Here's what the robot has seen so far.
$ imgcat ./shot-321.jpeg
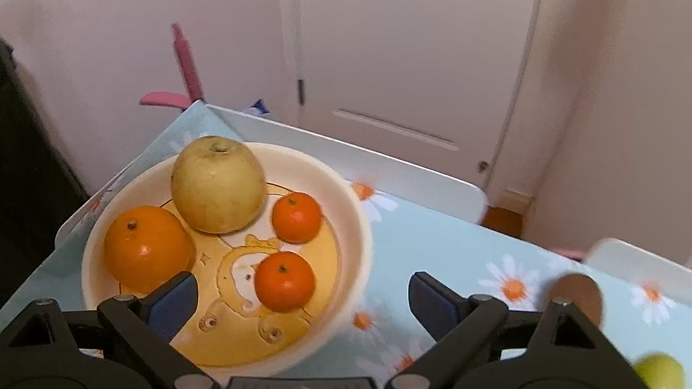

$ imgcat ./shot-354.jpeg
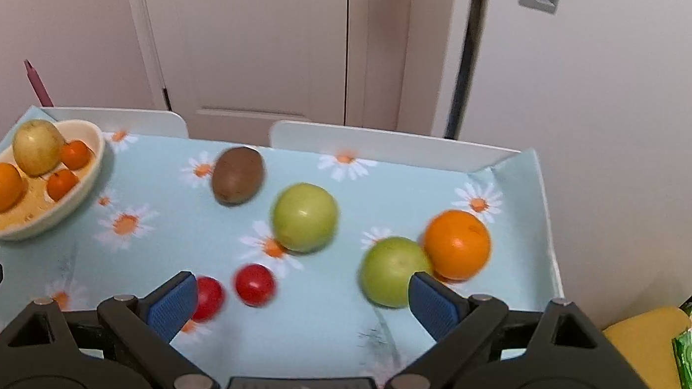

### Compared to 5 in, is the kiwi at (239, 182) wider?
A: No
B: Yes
A

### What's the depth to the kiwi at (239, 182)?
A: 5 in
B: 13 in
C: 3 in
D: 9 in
B

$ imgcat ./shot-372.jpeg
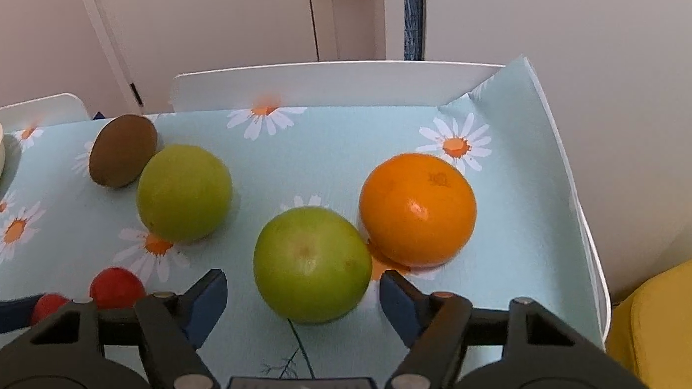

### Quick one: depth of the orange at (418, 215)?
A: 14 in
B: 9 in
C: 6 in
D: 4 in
C

